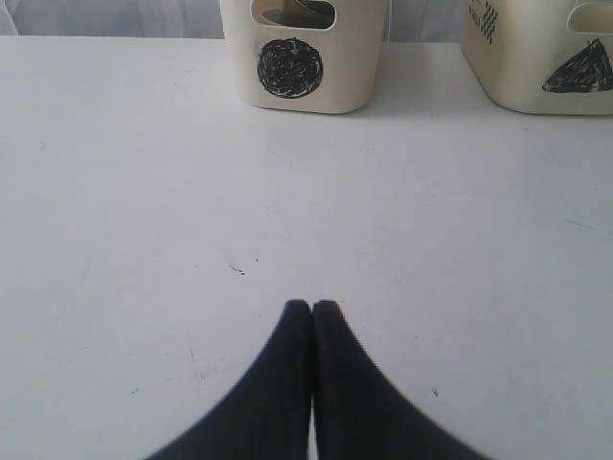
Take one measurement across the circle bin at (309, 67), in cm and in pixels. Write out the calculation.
Physical size ~ 15.0 cm
Opposite edges: (231, 56), (378, 56)
Size in pixels = 378 - 231 = 147 px
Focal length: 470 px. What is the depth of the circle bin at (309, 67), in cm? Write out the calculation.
Distance from the camera = focal length * physical size / size in pixels = 470 * 15.0 / 147 = 48.0 cm
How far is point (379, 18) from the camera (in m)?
0.45
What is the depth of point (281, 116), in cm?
50.4
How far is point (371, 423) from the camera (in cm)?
6.7
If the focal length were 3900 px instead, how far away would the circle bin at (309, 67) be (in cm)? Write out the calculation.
Distance from the camera = focal length * physical size / size in pixels = 3900 * 15.0 / 147 = 398.0 cm
